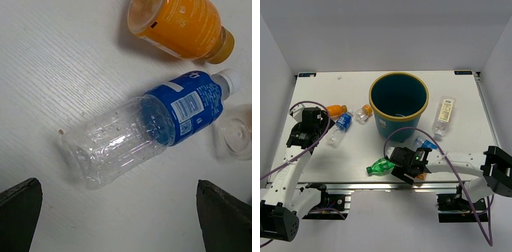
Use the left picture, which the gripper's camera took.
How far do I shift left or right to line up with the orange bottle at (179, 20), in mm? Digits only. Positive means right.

52

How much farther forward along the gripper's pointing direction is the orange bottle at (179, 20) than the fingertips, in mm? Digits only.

174

